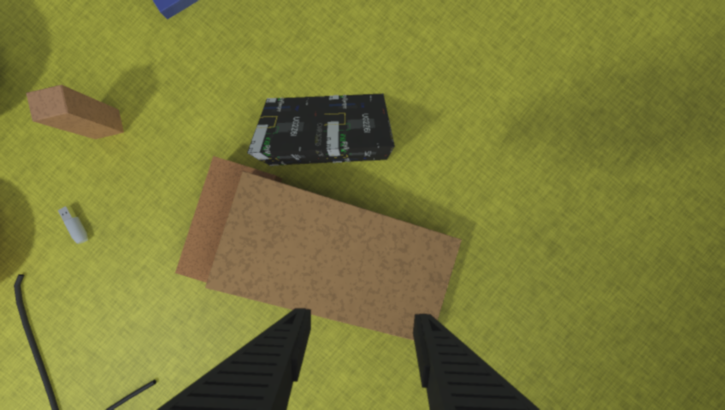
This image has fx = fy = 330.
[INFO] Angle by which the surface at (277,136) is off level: 46 degrees
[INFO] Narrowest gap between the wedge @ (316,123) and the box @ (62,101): 5.4 inches
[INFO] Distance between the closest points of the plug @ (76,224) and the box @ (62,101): 2.6 inches
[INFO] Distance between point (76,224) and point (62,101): 4.5 inches
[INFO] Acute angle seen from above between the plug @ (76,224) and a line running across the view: 61 degrees
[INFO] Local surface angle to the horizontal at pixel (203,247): 0 degrees
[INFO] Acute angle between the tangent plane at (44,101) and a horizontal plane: 0 degrees
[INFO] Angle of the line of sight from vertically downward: 2 degrees
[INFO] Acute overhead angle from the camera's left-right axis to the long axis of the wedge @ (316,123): 3 degrees
